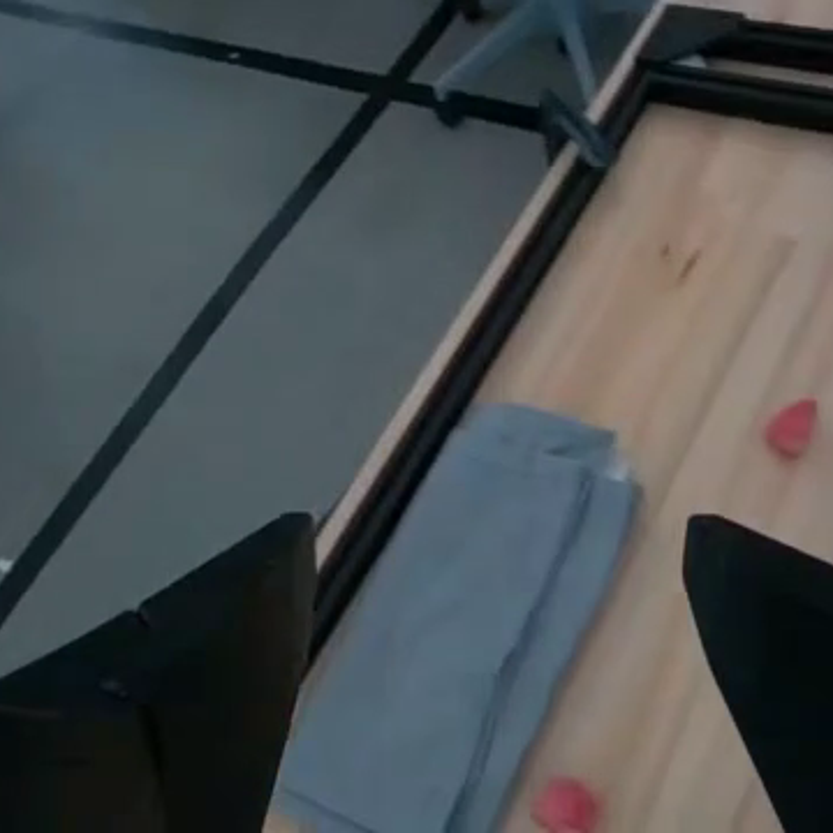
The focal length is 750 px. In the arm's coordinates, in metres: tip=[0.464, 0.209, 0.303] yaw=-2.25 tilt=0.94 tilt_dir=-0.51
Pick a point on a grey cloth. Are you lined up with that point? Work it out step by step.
Grey cloth: pixel (470, 616)
Where the gripper would land, going straight down: (607, 798)
Offset right in the image ≈ -0.060 m
Offset up in the image ≈ 0.088 m
Image right, in the arm's axes = (cos(yaw), sin(yaw)) = (cos(-2.25), sin(-2.25)) = (-0.628, -0.778)
Image up, in the arm's axes = (-sin(yaw), cos(yaw)) = (0.778, -0.628)
Move = offset right × image right + offset up × image up = -0.060 × (-0.628, -0.778) + 0.088 × (0.778, -0.628) = (0.106, -0.009) m
New position = tip + move = (0.464, 0.209) + (0.106, -0.009) = (0.570, 0.200) m
Length of the move = √(0.106² + (-0.009)²) = 0.106 m
Lined up (within 0.02 m)? 0.106 ≥ 0.02, so no
